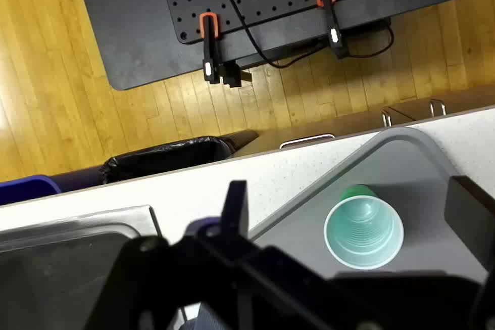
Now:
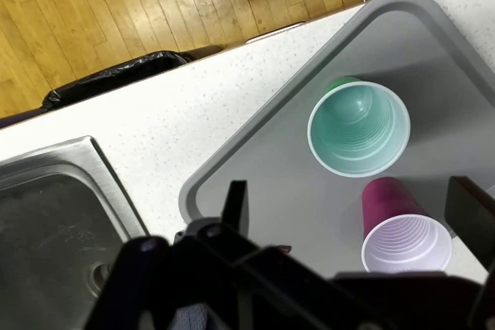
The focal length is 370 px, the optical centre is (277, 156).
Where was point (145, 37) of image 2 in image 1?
[192, 116]
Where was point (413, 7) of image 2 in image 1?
[414, 139]
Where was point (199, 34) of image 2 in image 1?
[239, 119]
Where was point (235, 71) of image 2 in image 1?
[272, 170]
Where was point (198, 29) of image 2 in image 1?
[238, 115]
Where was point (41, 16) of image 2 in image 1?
[108, 90]
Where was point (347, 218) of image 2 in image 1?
hidden
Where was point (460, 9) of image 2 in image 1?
[451, 145]
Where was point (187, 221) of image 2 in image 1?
hidden
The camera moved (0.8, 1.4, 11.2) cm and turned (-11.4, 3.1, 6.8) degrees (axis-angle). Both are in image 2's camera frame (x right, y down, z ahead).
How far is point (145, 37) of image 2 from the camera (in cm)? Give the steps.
Match in image 1: (192, 116)
Lens distortion: small
Corrected for the turn = (192, 116) rotated by (11.4, -3.1, -6.8) degrees = (158, 50)
Shift in x = 158 − 145 = 13 px
Pixels from centre = 158 − 277 = -119 px
Depth = (focal length × move right − pixels from centre × move ahead) / shift = (370 × 0.8 − (-119) × 11.2) / 13 = (296 − (-1332.8)) / 13 = 1628.8 / 13 = 125.3 cm
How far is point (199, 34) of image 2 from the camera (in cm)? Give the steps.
Match in image 1: (239, 119)
Lens distortion: small
Corrected for the turn = (239, 119) rotated by (11.4, -3.1, -6.8) degrees = (208, 48)
Shift in y = 48 − 34 = 14 px
Pixels from centre = 48 − 156 = -108 px
Depth = (focal length × move down − pixels from centre × move ahead) / shift = (370 × 1.4 − (-108) × 11.2) / 14 = (518 − (-1209.6)) / 14 = 1727.6 / 14 = 123.4 cm
